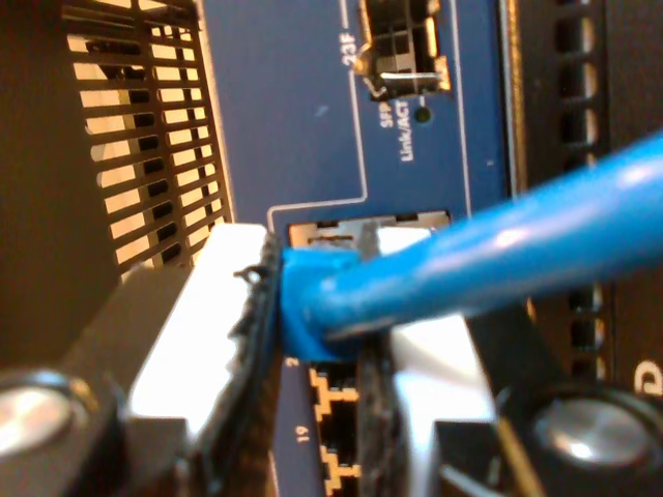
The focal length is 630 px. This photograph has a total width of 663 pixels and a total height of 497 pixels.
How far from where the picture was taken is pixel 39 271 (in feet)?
0.950

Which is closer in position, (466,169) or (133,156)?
(466,169)

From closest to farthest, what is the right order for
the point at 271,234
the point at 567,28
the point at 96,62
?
the point at 567,28
the point at 271,234
the point at 96,62

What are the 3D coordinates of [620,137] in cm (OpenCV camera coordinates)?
(3.6, -1.4, 8.1)

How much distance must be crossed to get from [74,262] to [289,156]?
0.249 m

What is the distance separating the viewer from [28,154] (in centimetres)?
28.9

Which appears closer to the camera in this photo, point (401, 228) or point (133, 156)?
point (401, 228)

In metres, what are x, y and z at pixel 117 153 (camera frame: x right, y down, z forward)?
(-0.128, -0.053, 0.366)

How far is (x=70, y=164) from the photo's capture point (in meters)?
0.320

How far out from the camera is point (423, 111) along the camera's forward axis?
0.095 metres

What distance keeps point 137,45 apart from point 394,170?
1.163ft

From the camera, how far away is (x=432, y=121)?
9.5 cm

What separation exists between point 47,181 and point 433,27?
258 millimetres

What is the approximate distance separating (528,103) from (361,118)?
0.084ft

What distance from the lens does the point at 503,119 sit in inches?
3.64

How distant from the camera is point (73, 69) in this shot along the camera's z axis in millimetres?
329

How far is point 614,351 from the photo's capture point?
0.088 meters

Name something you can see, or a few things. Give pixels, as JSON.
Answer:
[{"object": "thin blue cable", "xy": [487, 259]}]
